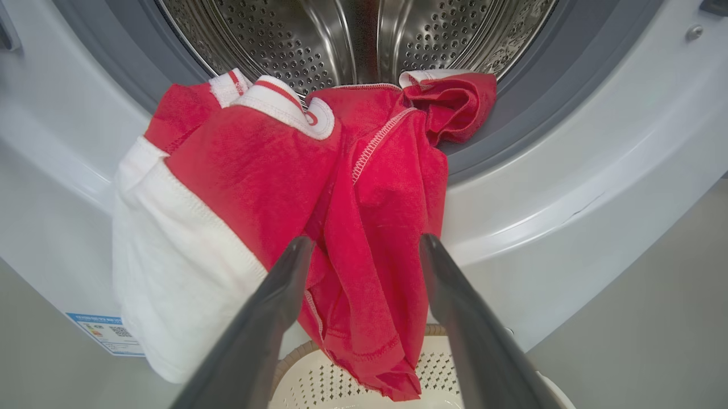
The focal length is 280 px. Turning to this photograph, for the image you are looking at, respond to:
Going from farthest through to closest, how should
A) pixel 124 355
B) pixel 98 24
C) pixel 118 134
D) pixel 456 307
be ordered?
pixel 124 355 > pixel 118 134 > pixel 98 24 > pixel 456 307

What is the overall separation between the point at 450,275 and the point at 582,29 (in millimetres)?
182

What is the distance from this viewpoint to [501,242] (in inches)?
9.83

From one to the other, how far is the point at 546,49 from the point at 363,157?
14.5 cm

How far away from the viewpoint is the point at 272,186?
6.90 inches

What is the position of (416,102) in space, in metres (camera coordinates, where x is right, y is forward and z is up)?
(0.039, 0.209, 0.089)

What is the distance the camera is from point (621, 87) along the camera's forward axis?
17.2cm

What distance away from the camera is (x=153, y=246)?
176 mm

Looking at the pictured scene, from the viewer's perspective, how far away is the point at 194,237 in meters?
0.17

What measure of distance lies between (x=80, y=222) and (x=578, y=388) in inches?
26.39

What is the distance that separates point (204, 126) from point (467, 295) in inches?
6.54

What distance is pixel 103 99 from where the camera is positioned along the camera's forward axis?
0.561ft

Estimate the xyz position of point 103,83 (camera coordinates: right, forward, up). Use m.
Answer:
(-0.163, 0.164, 0.086)

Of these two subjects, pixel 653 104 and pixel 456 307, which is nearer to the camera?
pixel 456 307

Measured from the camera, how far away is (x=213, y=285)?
18.4cm

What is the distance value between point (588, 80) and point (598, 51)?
18 mm

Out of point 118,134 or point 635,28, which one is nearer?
point 635,28

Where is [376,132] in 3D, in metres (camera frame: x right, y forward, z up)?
(0.009, 0.196, 0.062)

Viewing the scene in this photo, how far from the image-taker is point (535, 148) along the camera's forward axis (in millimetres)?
203

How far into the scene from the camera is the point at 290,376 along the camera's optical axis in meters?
0.30

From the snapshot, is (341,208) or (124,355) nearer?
(341,208)

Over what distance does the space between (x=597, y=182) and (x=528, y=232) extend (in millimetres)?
63

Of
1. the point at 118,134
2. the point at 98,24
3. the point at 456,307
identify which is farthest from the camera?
the point at 118,134
